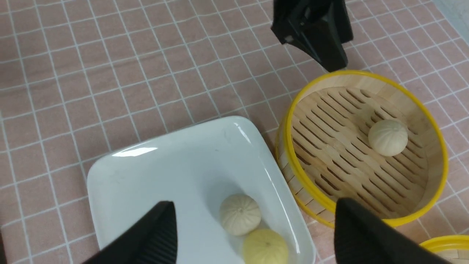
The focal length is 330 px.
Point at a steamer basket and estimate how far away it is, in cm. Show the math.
Pixel: (292, 161)
Opposite edges: (275, 151), (445, 146)
Apparent span = √((445 − 275)² + (151 − 146)²) = 170 px
Physical span ≈ 23.1 cm
Distance = focal length × physical span ÷ apparent span = 330 × 23.1 ÷ 170 = 44.8 cm
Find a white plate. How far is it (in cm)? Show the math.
Pixel: (165, 172)
Opposite edges: (87, 189), (289, 189)
Apparent span = 289 − 87 = 202 px
Physical span ≈ 25.5 cm
Distance = focal length × physical span ÷ apparent span = 330 × 25.5 ÷ 202 = 41.7 cm
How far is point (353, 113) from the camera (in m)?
0.503
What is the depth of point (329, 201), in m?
0.399
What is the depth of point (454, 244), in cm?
43.1
